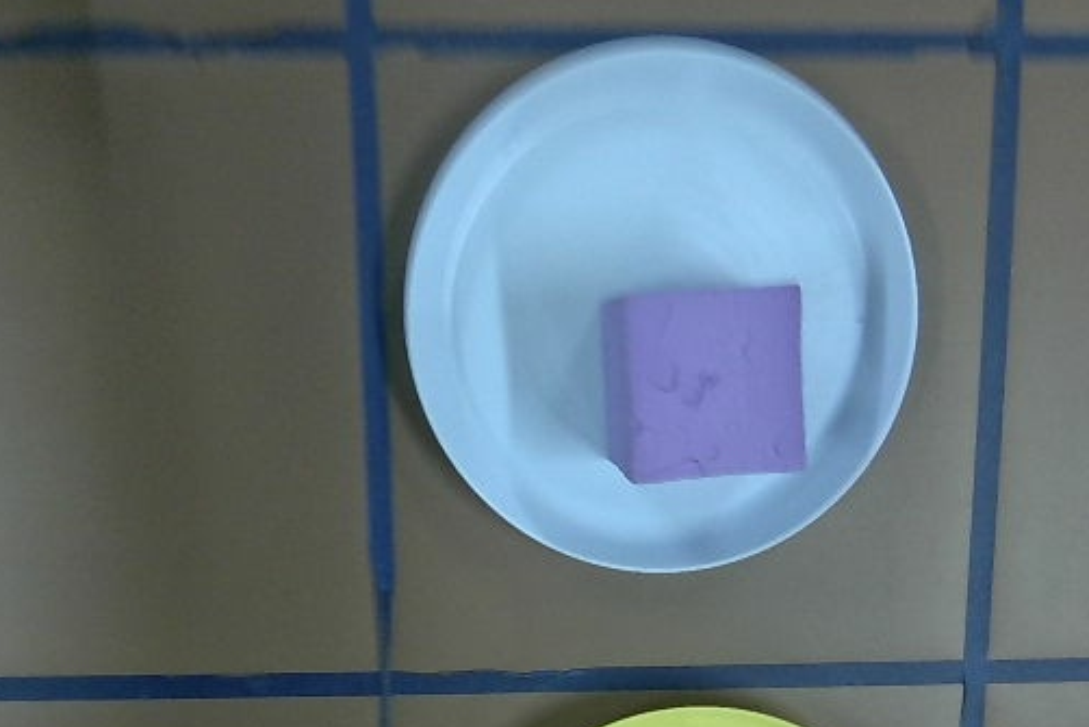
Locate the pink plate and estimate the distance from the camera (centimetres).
The camera can't see the pink plate from here.
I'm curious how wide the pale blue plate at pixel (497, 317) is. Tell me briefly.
Measured across, the pale blue plate at pixel (497, 317) comes to 19.6 cm.
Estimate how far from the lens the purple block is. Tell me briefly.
The z-distance from the camera to the purple block is 32.8 cm.
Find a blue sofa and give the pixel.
I'd need a view that shows the blue sofa, and this one doesn't.
